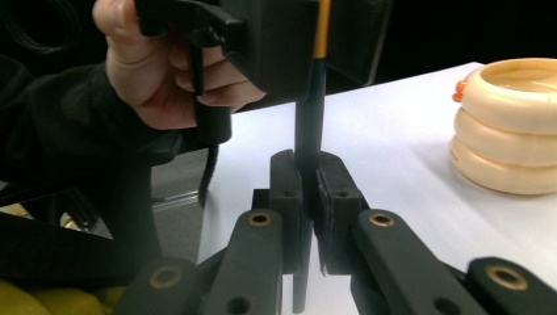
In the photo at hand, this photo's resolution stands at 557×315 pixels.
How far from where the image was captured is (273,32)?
0.062m

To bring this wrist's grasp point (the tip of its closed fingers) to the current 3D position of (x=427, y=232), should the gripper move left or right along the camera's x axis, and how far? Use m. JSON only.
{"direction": "right", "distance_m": 0.120}

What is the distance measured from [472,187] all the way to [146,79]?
30.5 cm

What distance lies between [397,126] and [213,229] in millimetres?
278

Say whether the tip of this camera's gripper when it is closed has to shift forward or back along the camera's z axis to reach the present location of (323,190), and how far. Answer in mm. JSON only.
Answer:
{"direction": "back", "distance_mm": 28}

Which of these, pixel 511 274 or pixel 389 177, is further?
pixel 389 177

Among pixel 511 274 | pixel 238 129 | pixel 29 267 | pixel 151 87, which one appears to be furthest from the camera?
pixel 238 129

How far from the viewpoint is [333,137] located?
1.322 feet

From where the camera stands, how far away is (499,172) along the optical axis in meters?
0.252

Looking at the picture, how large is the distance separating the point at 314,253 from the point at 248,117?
0.321 meters

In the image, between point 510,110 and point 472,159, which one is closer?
point 510,110

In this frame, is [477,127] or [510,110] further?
[477,127]

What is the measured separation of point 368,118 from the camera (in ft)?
1.409

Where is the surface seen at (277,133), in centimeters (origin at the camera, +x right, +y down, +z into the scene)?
(0.0, -3.7, 44.5)

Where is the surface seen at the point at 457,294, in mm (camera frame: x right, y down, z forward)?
(31, 24, 49)

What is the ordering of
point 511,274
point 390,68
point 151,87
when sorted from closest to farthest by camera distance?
point 511,274 < point 151,87 < point 390,68

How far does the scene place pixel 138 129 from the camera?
0.846 ft

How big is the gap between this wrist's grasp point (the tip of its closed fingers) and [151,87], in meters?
0.150

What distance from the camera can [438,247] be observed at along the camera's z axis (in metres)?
0.231

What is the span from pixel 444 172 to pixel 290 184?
0.277 m

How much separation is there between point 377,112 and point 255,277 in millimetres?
426

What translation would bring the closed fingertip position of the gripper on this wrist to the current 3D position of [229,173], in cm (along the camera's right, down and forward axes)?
(-7.3, 1.6, 26.4)

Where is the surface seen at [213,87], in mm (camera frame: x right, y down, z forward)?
(-43, -46, 188)

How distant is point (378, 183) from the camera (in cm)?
30.7

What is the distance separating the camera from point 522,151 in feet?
0.762

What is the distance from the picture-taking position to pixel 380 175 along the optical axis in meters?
0.318

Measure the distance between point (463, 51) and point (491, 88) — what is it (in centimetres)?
82.4
